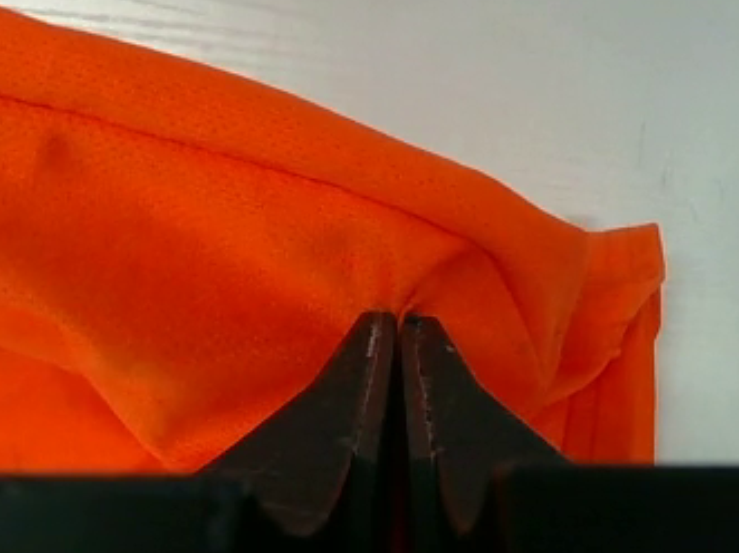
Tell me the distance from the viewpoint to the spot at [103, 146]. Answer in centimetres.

14.3 centimetres.

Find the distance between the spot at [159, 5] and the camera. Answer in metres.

0.284 metres.

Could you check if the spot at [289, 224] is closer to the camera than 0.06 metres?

No.

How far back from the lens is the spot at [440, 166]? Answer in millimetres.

144 millimetres.

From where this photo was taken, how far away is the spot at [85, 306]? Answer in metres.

0.148 metres.

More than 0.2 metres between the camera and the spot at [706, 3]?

Yes.

